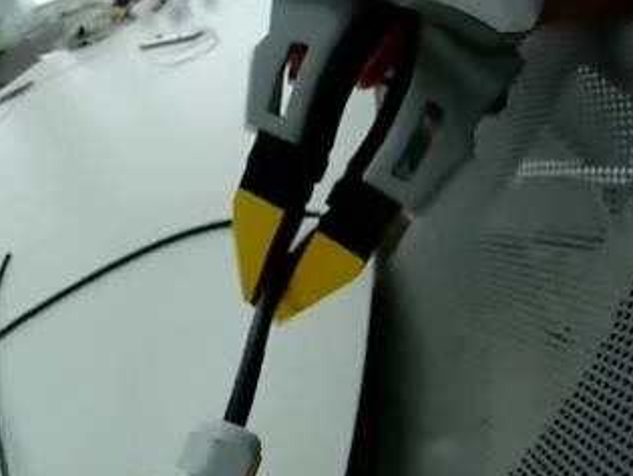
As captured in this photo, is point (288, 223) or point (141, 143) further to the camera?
point (141, 143)

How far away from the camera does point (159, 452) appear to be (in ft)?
0.740

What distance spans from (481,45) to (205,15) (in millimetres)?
1243

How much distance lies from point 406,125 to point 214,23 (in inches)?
42.54

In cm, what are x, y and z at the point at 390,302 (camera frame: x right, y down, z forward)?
(5.4, 4.4, 30.1)

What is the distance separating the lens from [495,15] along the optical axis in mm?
87

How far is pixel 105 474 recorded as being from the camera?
8.39 inches

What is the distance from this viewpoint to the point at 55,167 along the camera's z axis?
52.7 cm

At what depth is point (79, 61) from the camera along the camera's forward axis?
1.024m

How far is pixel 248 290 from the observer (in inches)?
6.41

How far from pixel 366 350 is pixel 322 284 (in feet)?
0.467

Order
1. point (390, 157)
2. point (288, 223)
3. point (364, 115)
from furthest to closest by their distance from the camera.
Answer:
point (364, 115)
point (288, 223)
point (390, 157)

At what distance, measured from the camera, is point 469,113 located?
11.9 centimetres

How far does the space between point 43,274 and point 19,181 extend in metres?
0.264

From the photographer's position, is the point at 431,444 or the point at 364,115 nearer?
the point at 431,444

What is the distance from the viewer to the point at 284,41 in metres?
0.132

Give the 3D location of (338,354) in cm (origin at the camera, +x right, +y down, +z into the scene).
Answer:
(1.6, 7.5, 27.4)

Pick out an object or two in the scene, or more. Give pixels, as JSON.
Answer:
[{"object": "white cable gland", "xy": [212, 464]}]
